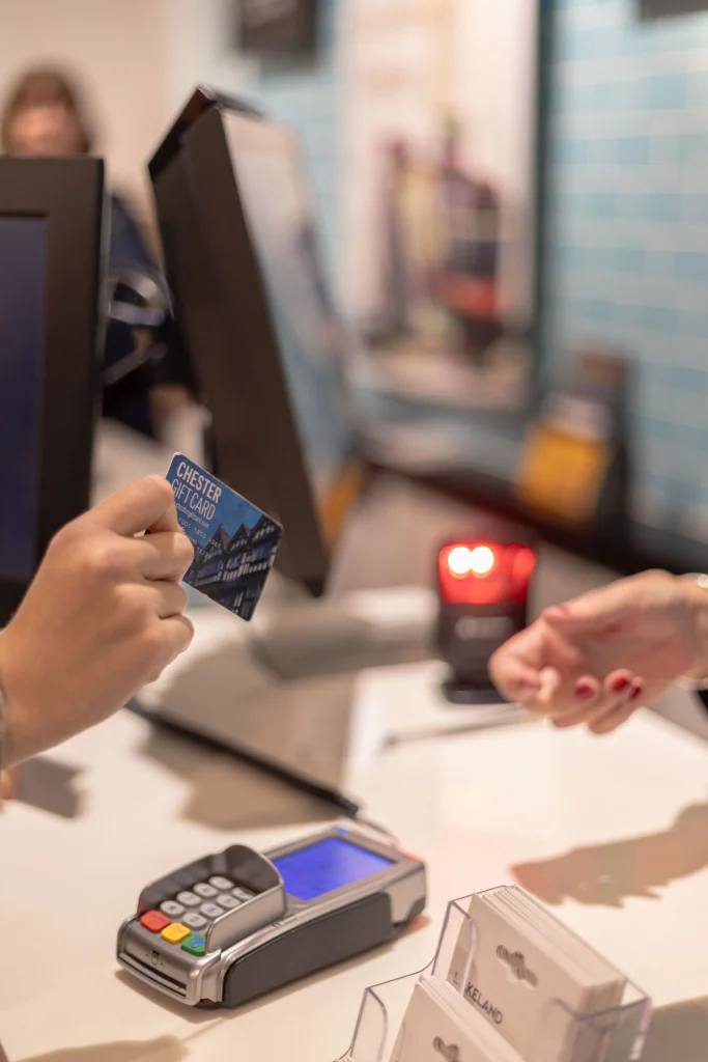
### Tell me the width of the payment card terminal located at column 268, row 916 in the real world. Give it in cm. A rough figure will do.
Around 7 centimetres across.

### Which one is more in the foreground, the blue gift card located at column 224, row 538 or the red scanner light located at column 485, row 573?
That's the blue gift card.

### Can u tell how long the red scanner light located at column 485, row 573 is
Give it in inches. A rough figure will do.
Best guess, 3 inches.

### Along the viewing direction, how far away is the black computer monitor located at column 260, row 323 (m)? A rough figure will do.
Around 0.95 metres.

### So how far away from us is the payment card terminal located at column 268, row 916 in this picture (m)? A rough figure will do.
Roughly 0.83 metres from the viewpoint.

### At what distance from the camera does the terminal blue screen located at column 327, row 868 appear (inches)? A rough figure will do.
That's 35 inches.

